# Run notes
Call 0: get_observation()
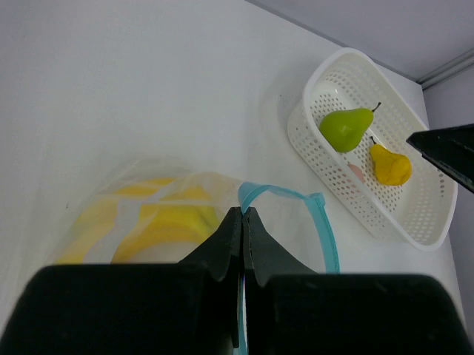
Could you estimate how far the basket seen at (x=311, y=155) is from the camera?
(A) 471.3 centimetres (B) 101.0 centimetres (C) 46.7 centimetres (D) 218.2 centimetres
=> C
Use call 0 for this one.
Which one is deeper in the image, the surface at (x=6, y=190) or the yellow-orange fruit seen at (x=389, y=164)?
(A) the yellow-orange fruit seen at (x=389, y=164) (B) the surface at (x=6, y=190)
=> A
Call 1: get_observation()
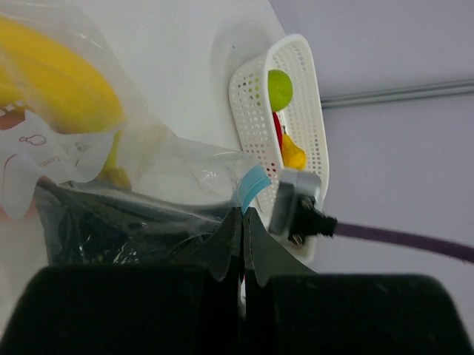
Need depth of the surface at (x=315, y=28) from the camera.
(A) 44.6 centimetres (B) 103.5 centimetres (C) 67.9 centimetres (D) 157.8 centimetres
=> C
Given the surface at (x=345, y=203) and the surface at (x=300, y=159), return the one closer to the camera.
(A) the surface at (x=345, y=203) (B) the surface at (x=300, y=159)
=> B
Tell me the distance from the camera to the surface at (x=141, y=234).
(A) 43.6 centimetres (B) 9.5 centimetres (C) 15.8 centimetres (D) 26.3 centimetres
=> C
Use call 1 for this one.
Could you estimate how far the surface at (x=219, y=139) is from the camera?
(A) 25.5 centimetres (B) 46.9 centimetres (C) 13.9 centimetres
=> B
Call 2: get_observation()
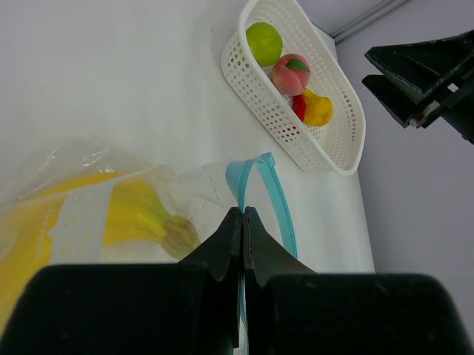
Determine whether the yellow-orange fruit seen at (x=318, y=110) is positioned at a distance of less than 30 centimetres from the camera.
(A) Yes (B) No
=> B
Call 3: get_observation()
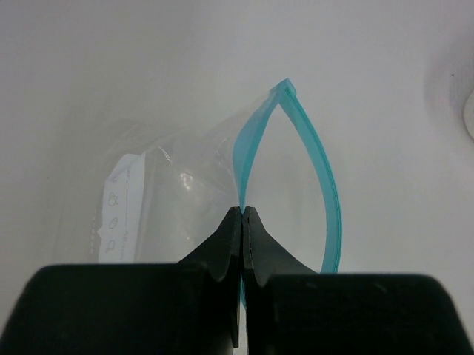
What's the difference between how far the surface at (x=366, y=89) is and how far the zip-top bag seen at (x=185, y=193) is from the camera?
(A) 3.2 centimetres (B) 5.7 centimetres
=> B
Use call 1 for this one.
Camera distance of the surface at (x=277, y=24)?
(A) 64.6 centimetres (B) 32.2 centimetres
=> A
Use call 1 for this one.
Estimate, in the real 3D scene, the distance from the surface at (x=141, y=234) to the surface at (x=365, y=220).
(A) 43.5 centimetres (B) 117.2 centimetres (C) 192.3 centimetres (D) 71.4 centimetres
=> D
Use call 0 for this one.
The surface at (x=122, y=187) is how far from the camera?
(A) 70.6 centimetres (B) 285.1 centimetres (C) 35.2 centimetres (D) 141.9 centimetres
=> C
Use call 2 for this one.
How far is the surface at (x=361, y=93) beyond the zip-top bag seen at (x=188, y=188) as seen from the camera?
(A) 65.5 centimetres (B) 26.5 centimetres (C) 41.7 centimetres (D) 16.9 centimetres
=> C
